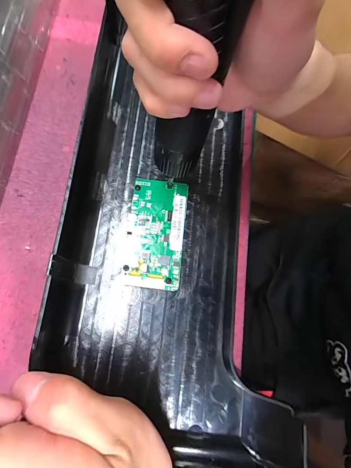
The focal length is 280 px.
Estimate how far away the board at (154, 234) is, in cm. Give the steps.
Endpoints: (159, 180), (148, 288)
Physical span ≈ 9.3 cm
Apparent span = √((159 − 148)² + (288 − 180)²) = 109 px
Depth = focal length × physical span ÷ apparent span = 280 × 9.3 ÷ 109 = 23.9 cm
